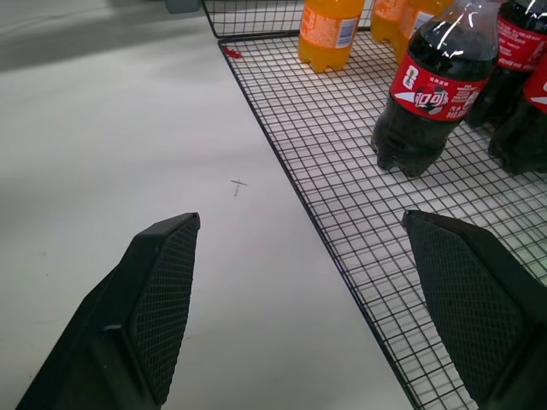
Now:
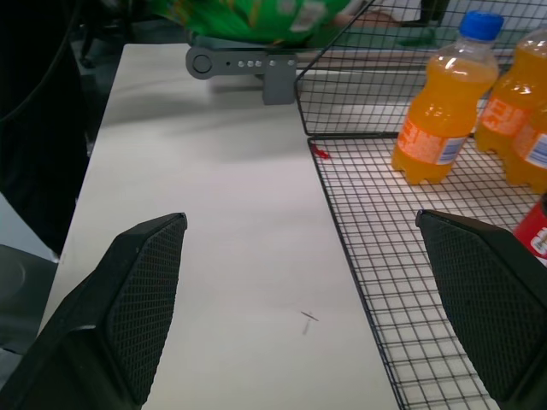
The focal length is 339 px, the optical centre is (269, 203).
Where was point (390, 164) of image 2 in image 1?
[297, 57]
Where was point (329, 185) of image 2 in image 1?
[244, 80]
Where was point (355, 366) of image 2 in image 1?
[281, 210]
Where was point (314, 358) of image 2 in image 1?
[246, 210]
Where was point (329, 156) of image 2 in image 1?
[240, 55]
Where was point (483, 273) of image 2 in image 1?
on the gripper
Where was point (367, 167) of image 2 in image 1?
[277, 62]
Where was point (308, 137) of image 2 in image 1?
[218, 40]
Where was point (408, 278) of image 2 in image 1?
[319, 144]
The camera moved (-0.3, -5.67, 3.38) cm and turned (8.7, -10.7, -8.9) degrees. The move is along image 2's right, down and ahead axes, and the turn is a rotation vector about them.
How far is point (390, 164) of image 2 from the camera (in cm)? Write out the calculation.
Same point in image 1: (297, 57)
Lens distortion: small
With the camera's turn undone = (297, 57) rotated by (-8.7, 10.7, 8.9) degrees = (378, 121)
Parallax in y = 121 - 164 = -43 px
Pixels from centre = 121 - 203 = -82 px
Depth = (focal length · move down - pixels from centre · move ahead) / parallax = (339 · (-5.67) - (-82) · 3.38) / (-43) = (-1922.13 - (-277.16)) / (-43) = -1644.97 / (-43) = 38.3 cm
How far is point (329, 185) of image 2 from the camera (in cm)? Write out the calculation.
Same point in image 1: (244, 80)
Lens distortion: small
With the camera's turn undone = (244, 80) rotated by (-8.7, 10.7, 8.9) degrees = (322, 137)
Parallax in y = 137 - 185 = -48 px
Pixels from centre = 137 - 203 = -66 px
Depth = (focal length · move down - pixels from centre · move ahead) / parallax = (339 · (-5.67) - (-66) · 3.38) / (-48) = (-1922.13 - (-223.08)) / (-48) = -1699.05 / (-48) = 35.4 cm
